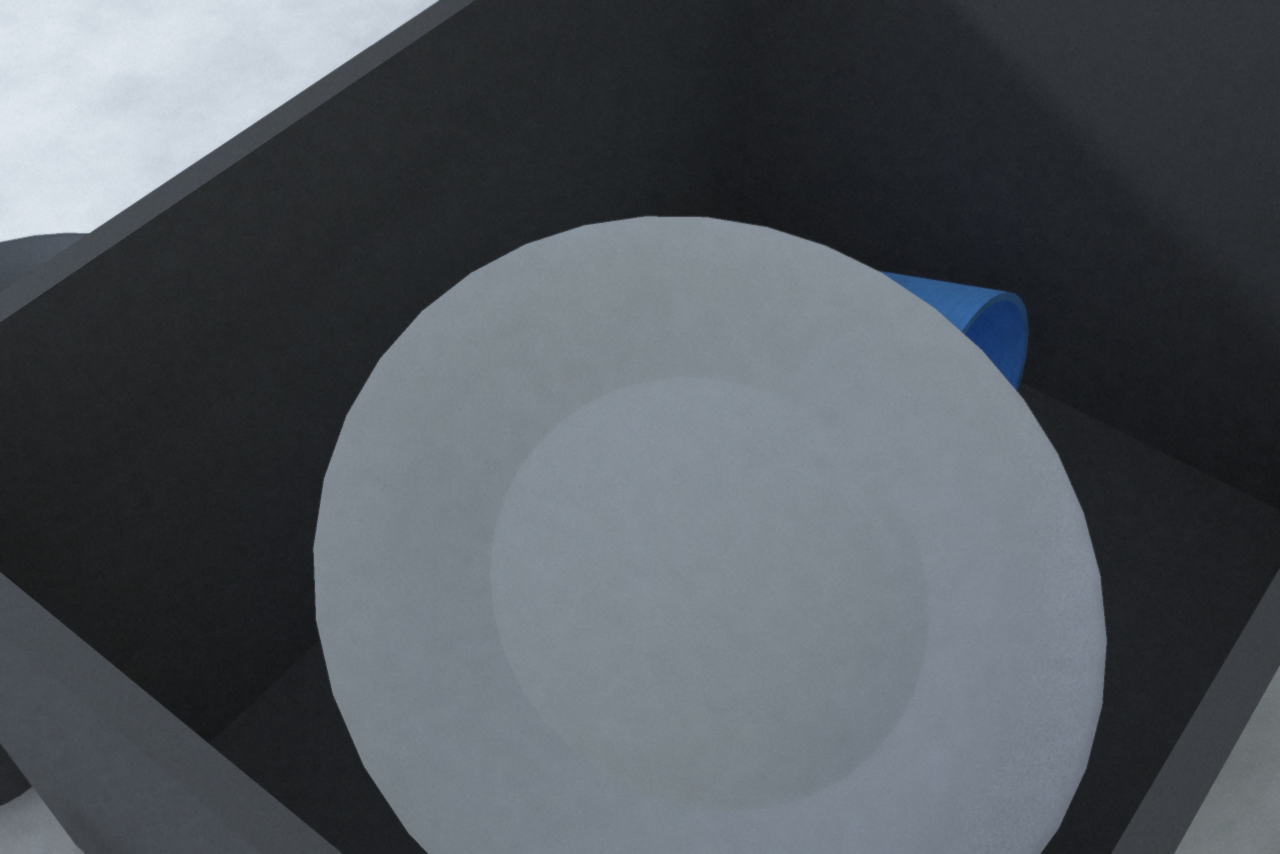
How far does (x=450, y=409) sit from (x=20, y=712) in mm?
149

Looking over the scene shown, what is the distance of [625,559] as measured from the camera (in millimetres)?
446

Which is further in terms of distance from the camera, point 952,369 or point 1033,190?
point 1033,190

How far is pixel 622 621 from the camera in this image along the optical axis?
1.434 ft

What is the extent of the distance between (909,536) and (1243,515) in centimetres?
19.2

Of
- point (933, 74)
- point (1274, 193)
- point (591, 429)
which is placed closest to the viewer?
point (591, 429)

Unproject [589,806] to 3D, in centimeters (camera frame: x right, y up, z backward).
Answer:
(-1.4, -10.8, -40.8)

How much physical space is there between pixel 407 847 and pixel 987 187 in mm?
336

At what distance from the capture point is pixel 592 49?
512 millimetres

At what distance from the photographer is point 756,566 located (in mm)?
455

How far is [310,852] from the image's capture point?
0.27m

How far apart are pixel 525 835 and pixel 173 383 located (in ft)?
0.54

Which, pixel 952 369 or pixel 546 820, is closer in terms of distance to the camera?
pixel 546 820

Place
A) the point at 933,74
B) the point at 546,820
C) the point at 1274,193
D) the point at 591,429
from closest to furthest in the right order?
the point at 546,820 < the point at 591,429 < the point at 1274,193 < the point at 933,74

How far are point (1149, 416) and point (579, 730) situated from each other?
304 mm

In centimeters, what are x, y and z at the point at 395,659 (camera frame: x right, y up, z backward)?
(-6.9, -6.6, -40.6)

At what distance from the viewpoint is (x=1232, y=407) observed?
0.56 meters

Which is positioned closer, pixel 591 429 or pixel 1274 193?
pixel 591 429

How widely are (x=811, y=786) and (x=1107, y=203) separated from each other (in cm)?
25.6

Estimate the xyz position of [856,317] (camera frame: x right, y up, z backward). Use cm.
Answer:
(7.4, 3.7, -48.9)

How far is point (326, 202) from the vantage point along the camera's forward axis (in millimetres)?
436

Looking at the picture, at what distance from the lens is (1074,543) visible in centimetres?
46.5

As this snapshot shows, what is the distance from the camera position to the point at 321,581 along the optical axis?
40.5cm
